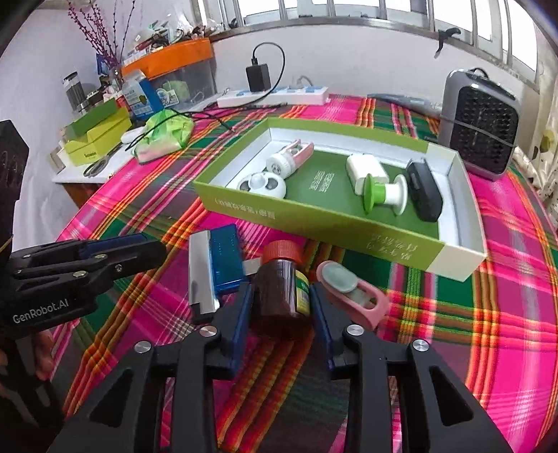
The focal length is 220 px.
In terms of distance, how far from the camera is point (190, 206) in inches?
8.59

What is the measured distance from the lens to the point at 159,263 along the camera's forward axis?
0.426ft

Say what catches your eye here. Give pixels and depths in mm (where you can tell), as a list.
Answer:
- yellow-green carton (97, 136)
- power strip (273, 96): 408 mm
- brown bottle (280, 279): 109 mm
- green bag (165, 136): 299 mm
- green box (316, 222): 151 mm
- pink clip (348, 290): 115 mm

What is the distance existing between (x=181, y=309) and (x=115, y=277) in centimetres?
6.0

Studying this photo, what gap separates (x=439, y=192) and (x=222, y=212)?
194 mm

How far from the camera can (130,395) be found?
0.127 feet

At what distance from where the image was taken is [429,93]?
0.423 metres

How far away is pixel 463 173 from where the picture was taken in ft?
0.515

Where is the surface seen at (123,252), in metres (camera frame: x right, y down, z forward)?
(-0.092, 0.015, 0.107)

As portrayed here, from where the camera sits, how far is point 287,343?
4.70 inches

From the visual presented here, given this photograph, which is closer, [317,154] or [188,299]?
[188,299]

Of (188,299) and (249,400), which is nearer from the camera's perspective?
(249,400)

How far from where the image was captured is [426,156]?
0.658 ft

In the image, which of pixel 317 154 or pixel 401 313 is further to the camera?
pixel 317 154

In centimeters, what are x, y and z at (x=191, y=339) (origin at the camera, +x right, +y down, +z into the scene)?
(-3.2, 4.1, 6.9)

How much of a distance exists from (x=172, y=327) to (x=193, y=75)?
0.665 meters

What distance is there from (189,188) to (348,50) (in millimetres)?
557

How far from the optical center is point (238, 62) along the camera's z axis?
0.553m
